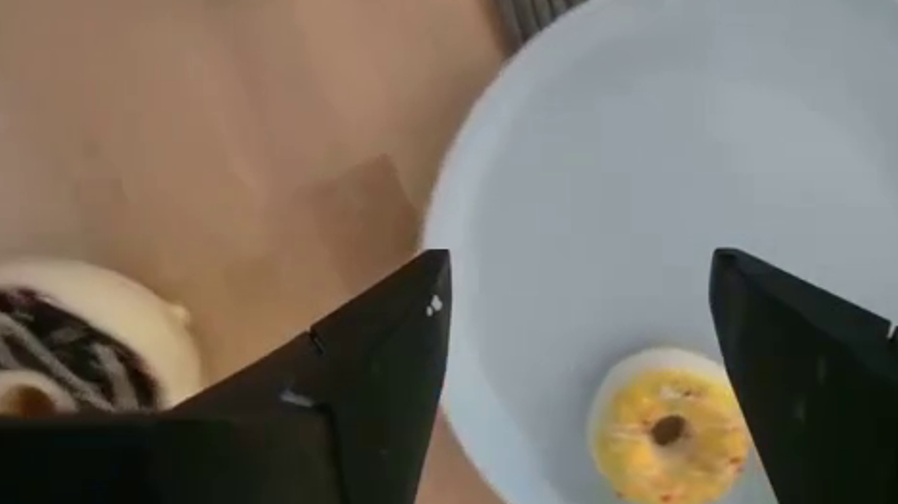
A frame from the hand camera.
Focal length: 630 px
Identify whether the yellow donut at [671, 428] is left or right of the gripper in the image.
right
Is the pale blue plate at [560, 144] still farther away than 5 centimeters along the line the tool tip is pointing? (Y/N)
Y
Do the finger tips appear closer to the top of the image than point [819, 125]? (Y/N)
N
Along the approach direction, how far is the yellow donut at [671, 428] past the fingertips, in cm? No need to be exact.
6
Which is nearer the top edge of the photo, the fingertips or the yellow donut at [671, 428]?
the fingertips
